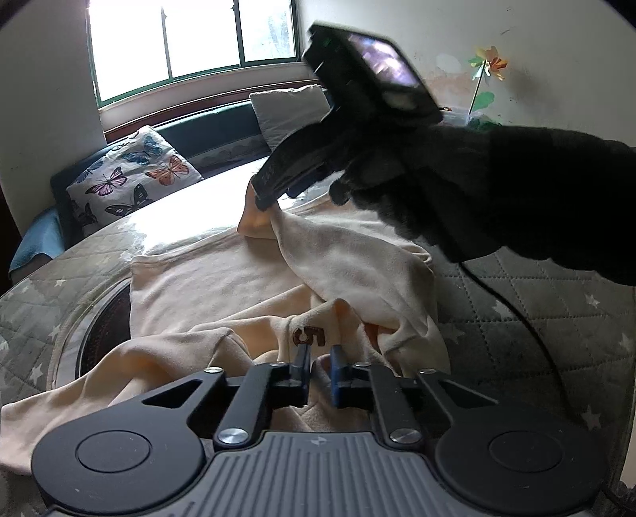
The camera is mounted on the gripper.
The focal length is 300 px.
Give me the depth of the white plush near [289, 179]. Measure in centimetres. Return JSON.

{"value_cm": null}

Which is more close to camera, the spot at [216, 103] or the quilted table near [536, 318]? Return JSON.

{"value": "quilted table near [536, 318]"}

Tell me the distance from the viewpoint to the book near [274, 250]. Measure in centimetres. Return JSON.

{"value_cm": null}

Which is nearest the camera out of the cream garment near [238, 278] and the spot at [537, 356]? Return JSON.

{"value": "spot at [537, 356]"}

